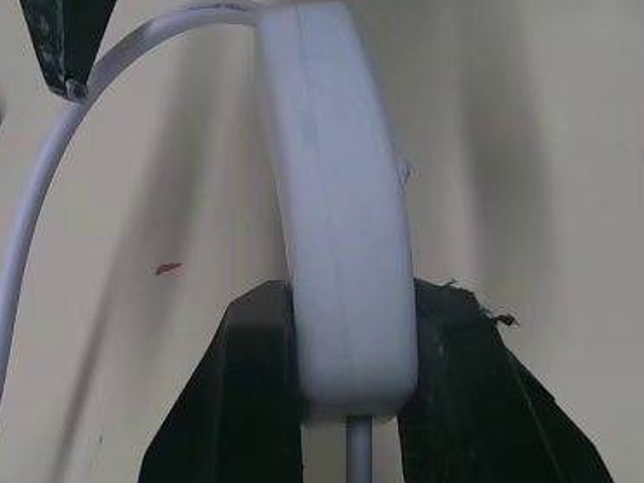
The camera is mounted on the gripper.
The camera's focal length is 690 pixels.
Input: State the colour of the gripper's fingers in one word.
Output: Black
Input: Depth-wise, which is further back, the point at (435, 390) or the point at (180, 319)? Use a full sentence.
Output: Of the point at (435, 390) and the point at (180, 319), the more distant from the viewpoint is the point at (180, 319).
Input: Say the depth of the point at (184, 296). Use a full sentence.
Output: Measured from the camera, the point at (184, 296) is 0.173 m away.
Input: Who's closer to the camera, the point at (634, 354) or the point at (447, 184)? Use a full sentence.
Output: Between the point at (634, 354) and the point at (447, 184), the one closer to the camera is the point at (634, 354).
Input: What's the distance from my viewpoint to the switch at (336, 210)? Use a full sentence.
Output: The distance from the camera to the switch at (336, 210) is 0.078 m.
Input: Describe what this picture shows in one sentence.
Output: A gripper with dark fingers holds a slim, rounded white object with a cord coming out of its ends, above a pale surface with a small red mark.
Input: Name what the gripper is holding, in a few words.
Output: a white inline cord switch
